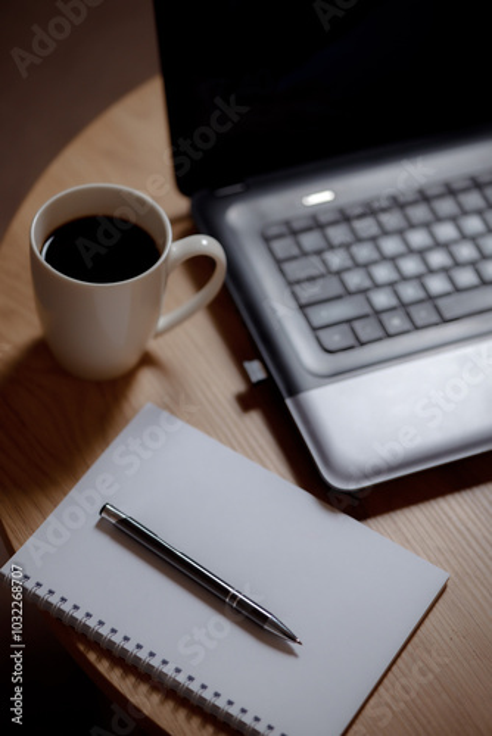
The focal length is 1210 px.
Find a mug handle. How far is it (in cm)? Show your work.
Position in the image: (206, 290)
Endpoints: (165, 331), (209, 236)
Span in pixels = √((209 - 165)² + (331 - 236)²) = 105 px
True span ≈ 6.2 cm
Depth = focal length × true span / span in pixels = 1210 × 6.2 / 105 = 71.4 cm
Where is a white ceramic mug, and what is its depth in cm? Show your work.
Position in the image: (117, 305)
Endpoints: (78, 376), (146, 196)
Span in pixels = √((146 - 78)² + (376 - 196)²) = 192 px
True span ≈ 11.1 cm
Depth = focal length × true span / span in pixels = 1210 × 11.1 / 192 = 70.0 cm
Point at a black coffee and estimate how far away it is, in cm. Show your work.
Position in the image: (100, 249)
Endpoints: (43, 248), (159, 252)
Span in pixels = √((159 - 43)² + (252 - 248)²) = 116 px
True span ≈ 6.8 cm
Depth = focal length × true span / span in pixels = 1210 × 6.8 / 116 = 70.9 cm
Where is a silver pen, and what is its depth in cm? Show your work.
Position in the image: (198, 573)
Endpoints: (102, 508), (299, 644)
Span in pixels = √((299 - 102)² + (644 - 508)²) = 239 px
True span ≈ 13.0 cm
Depth = focal length × true span / span in pixels = 1210 × 13.0 / 239 = 65.8 cm
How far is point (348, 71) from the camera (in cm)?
75.4
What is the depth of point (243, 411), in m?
0.73
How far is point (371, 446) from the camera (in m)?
0.70
